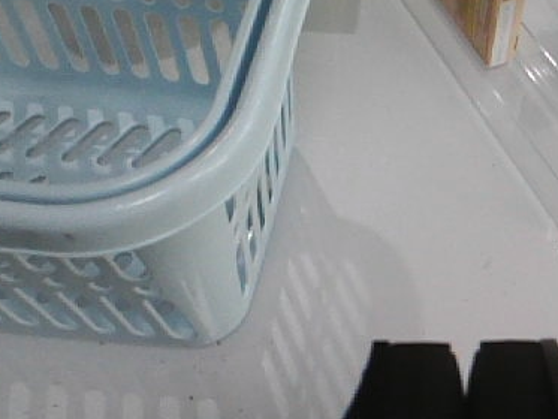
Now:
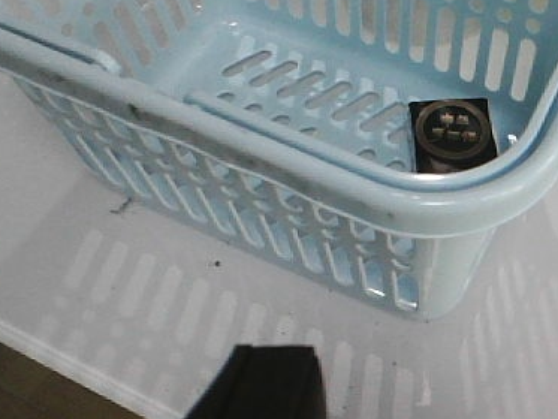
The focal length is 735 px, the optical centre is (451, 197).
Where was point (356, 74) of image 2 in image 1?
[82, 107]
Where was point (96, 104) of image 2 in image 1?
out of view
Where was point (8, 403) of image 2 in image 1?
out of view
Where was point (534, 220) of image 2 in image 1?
[313, 207]
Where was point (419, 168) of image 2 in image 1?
hidden
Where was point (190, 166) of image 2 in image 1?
out of view
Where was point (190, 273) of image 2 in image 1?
out of view
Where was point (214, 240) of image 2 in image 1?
out of view
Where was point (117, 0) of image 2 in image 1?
out of view
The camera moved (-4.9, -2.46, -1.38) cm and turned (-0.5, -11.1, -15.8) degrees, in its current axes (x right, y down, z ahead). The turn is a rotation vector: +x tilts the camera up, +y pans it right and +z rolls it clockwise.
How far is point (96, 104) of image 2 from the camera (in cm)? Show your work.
Match in image 1: out of view, so can't triangulate
Depth ≈ 29.5 cm
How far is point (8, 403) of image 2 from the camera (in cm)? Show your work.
Match in image 1: out of view, so can't triangulate
Depth ≈ 110.8 cm
